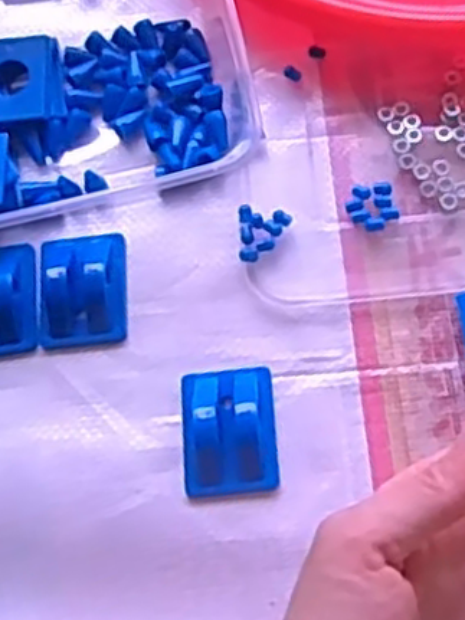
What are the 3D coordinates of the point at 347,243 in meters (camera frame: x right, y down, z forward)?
(0.046, -0.027, 0.372)

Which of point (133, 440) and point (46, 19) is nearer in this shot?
point (133, 440)

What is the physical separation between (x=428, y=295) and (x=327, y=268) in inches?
1.62

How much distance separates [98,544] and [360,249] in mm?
145

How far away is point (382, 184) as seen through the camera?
0.369 metres

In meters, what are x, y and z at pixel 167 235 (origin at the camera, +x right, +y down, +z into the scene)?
(-0.026, -0.031, 0.385)

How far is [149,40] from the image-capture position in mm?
405

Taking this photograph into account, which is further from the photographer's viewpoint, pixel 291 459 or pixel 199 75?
pixel 199 75

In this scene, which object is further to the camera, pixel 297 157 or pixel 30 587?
pixel 297 157

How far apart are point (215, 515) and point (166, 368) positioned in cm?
5.7

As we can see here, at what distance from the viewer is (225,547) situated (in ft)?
1.132

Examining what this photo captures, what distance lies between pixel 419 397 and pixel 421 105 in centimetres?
12.2

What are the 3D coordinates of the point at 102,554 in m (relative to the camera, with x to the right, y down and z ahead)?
(-0.045, 0.084, 0.350)

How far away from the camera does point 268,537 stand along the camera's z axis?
1.126ft

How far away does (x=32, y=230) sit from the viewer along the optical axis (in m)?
0.395

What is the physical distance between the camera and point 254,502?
0.348 meters

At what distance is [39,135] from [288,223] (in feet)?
0.376

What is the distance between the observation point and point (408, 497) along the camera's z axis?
0.279 metres

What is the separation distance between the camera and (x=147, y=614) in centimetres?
34.3

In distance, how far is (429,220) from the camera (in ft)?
1.214

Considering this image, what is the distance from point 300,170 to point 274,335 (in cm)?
7.1
